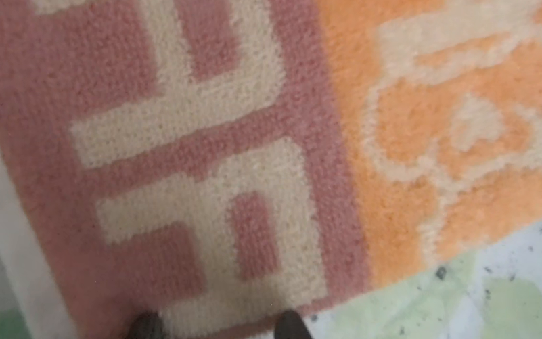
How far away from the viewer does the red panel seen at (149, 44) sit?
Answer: Approximately 0.080 m.
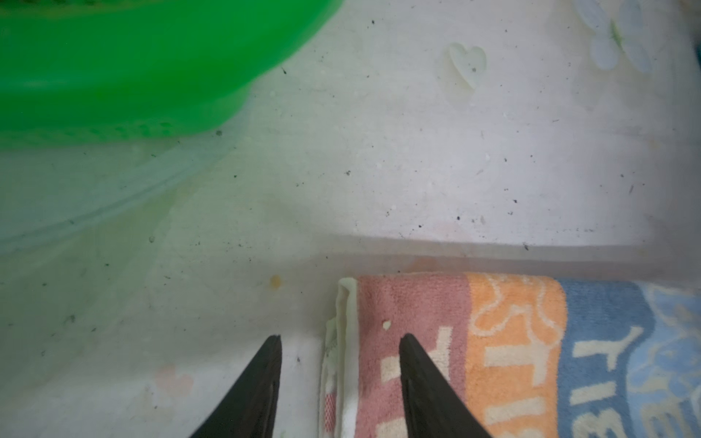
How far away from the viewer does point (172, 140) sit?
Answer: Approximately 0.123 m.
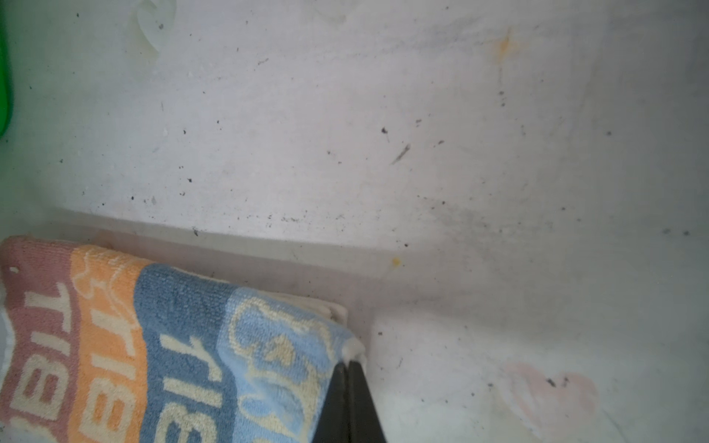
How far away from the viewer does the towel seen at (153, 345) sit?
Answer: Approximately 0.144 m.
